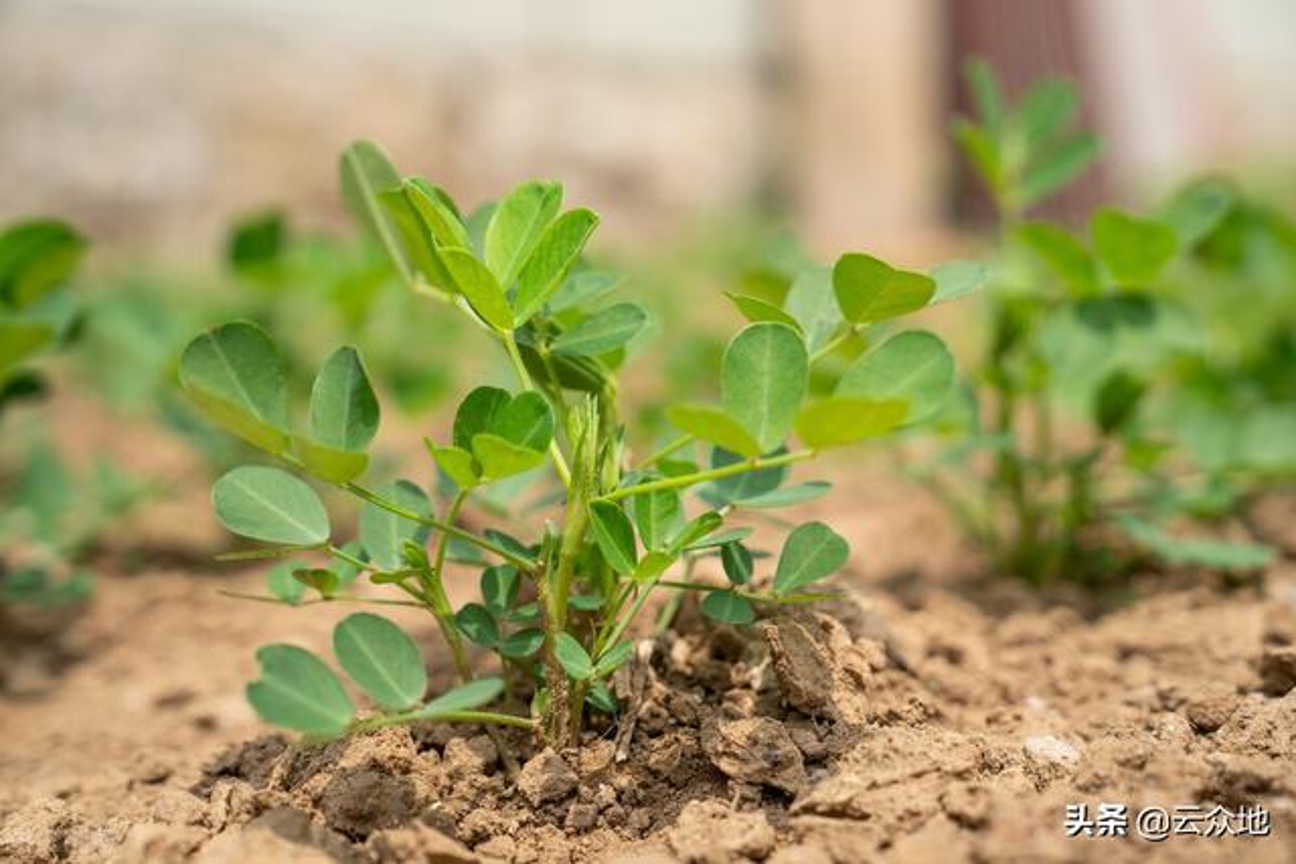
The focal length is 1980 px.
### So how far away from us is the green leaf seen at (1195, 549) in this picture in inches? Answer in JSON.
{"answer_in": 25.7}

### Measure the plant stem seen at (707, 474) for me, longest side. Use inches. Answer in JSON.
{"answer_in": 2.2}

### I need the width of the plant stem seen at (707, 474). Use inches. Answer in JSON.
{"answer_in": 0.1}

### Length of the green leaf seen at (1195, 549) in inches? Answer in JSON.
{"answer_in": 2.0}

### How far is the green leaf seen at (1195, 549) from the plant stem seen at (707, 474) in inches? Answer in JSON.
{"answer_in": 9.1}

